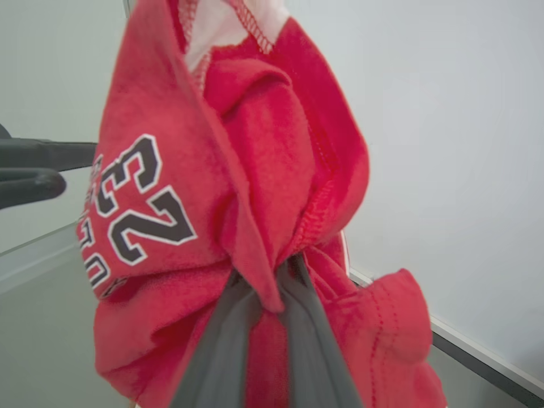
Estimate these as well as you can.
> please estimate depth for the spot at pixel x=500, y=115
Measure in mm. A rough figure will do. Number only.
377
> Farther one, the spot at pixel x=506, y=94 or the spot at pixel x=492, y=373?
spot at pixel x=492, y=373
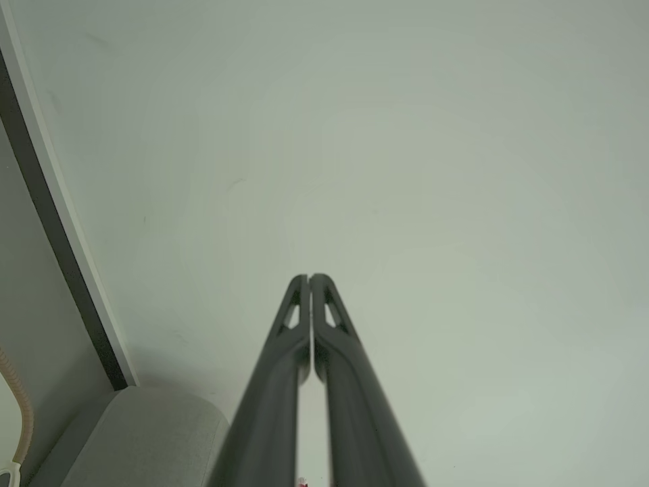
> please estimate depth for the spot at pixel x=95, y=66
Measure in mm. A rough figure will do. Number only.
479
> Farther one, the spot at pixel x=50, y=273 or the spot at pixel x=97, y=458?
spot at pixel x=50, y=273
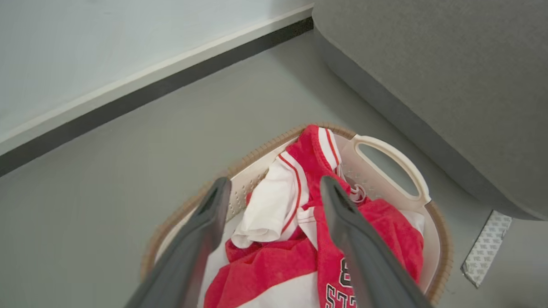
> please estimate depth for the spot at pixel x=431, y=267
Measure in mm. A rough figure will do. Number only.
229
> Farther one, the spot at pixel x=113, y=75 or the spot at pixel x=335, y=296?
spot at pixel x=113, y=75
